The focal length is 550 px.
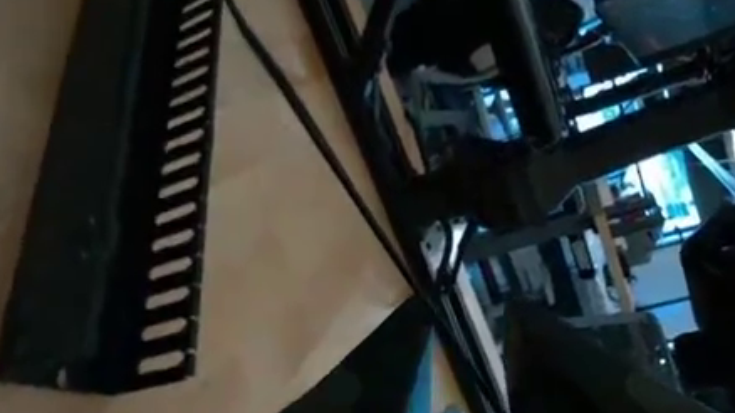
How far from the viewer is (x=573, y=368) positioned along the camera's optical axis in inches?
2.77

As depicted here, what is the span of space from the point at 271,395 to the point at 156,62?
7.94 inches

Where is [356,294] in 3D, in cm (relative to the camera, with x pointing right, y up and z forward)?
(-0.8, -7.5, 46.0)

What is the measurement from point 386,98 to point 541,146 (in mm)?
195

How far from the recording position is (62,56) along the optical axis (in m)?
0.270

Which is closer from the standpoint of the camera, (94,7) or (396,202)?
(94,7)

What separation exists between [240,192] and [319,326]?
0.112 metres

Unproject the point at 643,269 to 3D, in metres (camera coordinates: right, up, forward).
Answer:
(1.313, -0.299, 2.465)

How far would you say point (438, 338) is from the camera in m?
0.597

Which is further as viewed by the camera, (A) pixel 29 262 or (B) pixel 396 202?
(B) pixel 396 202

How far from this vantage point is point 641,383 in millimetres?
65

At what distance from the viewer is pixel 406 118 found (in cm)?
68.8

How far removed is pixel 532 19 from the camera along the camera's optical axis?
928mm

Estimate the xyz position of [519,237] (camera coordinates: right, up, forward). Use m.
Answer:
(0.732, -0.150, 2.558)

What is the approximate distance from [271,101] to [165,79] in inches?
5.08

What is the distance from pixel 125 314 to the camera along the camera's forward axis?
0.246 meters

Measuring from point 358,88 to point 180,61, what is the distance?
0.818 feet

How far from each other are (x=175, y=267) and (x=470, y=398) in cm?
46.2

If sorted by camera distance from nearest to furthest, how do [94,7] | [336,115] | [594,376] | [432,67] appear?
[594,376] < [94,7] < [336,115] < [432,67]

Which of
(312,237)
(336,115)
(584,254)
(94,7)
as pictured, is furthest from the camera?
(584,254)

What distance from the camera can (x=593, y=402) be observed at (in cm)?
6.1

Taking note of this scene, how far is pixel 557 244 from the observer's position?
3.031 meters
